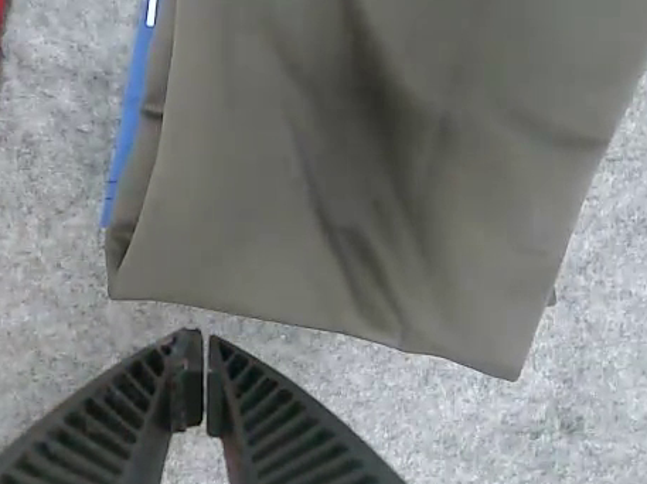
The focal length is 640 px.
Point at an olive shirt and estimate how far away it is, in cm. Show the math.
Location: (390, 118)
Edge pixels: (149, 53), (606, 147)
Span in pixels = √((606 - 149)² + (147 - 53)²) = 467 px
Physical span ≈ 14.4 cm
Distance = focal length × physical span / span in pixels = 640 × 14.4 / 467 = 19.7 cm
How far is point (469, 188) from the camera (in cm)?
19.9
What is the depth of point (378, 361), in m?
0.292
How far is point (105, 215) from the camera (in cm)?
25.4
